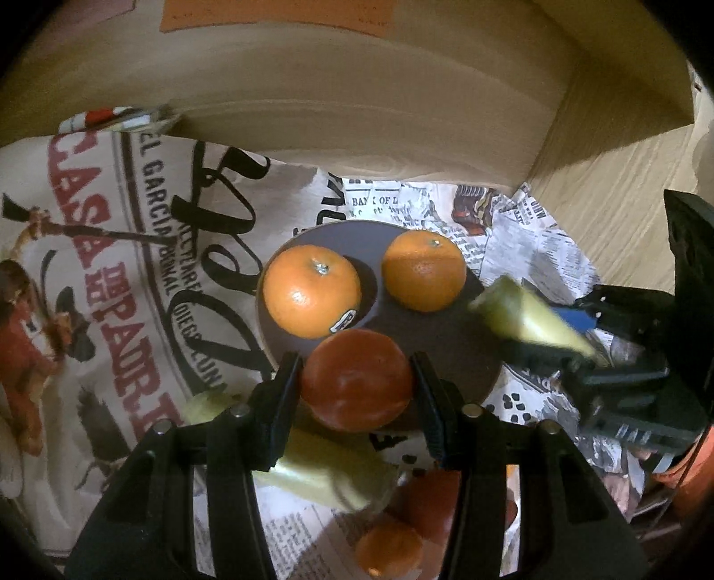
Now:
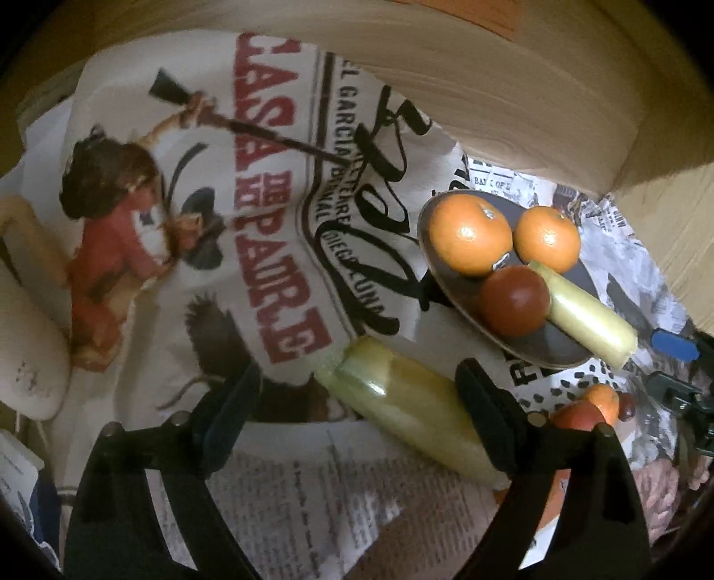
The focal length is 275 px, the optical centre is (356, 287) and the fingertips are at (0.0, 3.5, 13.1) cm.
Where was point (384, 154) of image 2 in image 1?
[219, 212]
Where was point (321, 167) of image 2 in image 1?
[149, 250]
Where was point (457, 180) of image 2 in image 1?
[326, 209]
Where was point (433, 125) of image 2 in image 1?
[274, 163]
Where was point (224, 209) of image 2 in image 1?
[82, 307]
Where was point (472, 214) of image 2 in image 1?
[303, 274]
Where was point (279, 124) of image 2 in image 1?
[100, 220]
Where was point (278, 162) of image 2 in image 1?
[112, 254]
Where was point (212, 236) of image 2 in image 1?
[82, 331]
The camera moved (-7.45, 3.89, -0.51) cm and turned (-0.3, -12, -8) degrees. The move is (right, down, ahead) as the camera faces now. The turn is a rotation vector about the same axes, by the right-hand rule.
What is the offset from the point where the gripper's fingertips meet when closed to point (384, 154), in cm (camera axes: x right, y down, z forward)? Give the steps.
In image 1: (219, 212)
Lens distortion: too large to triangulate
Depth by eye ≈ 19.9 cm
Right of the camera ≈ 2.2 cm
Down from the camera ≈ -10.6 cm
Offset = (right, down, depth) - fingertips = (2.2, -10.6, 19.9) - (0.0, 3.5, 13.1) = (2.2, -14.1, 6.8) cm
Between the fingers? no
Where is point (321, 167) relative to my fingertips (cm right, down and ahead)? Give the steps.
In image 1: (149, 250)
Lens distortion: too large to triangulate
Depth by eye ≈ 17.0 cm
Right of the camera ≈ -2.4 cm
Down from the camera ≈ -8.0 cm
Offset = (right, down, depth) - fingertips = (-2.4, -8.0, 17.0) - (0.0, 3.5, 13.1) = (-2.4, -11.5, 3.9) cm
Between the fingers? no
